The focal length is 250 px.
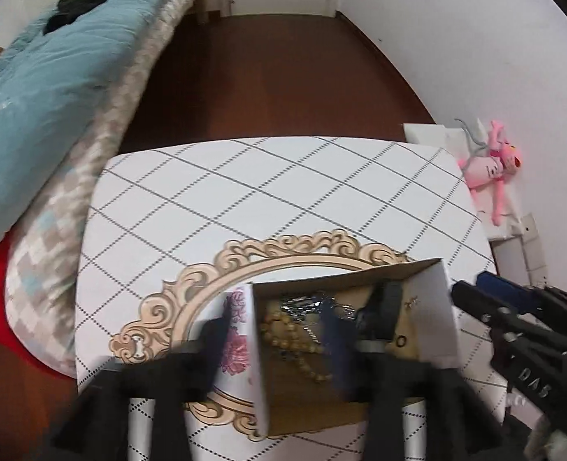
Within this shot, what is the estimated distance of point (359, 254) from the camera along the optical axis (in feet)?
0.875

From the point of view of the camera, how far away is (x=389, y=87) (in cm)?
112.4

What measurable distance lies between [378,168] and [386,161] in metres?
0.022

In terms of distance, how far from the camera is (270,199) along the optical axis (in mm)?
286

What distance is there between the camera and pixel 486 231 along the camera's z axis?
0.579m

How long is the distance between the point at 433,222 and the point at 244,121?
0.843 meters

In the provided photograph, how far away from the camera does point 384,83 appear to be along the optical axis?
113.3cm

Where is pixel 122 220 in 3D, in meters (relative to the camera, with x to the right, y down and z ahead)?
(-0.194, -0.013, 0.262)

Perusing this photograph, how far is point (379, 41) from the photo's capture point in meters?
1.129

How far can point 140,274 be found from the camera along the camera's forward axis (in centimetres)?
24.0

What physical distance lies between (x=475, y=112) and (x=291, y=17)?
158.9 cm

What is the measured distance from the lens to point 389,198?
29.9cm

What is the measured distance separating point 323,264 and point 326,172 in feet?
0.382

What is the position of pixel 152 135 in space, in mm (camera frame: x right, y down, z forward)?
(-529, -389, 880)

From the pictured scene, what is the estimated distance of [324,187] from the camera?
0.297 metres

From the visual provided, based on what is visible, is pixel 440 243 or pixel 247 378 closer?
pixel 247 378

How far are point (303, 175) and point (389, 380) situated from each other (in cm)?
26.3

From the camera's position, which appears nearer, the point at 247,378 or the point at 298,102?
the point at 247,378

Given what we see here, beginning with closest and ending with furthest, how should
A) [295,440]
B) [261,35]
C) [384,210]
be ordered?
[295,440] → [384,210] → [261,35]

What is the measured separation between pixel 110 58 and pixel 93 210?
0.283 meters

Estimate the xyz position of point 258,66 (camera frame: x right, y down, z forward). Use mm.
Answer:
(-122, -837, 1094)

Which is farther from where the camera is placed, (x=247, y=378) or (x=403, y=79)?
(x=403, y=79)

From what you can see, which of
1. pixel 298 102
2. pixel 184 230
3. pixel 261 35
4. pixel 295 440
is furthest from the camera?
pixel 261 35
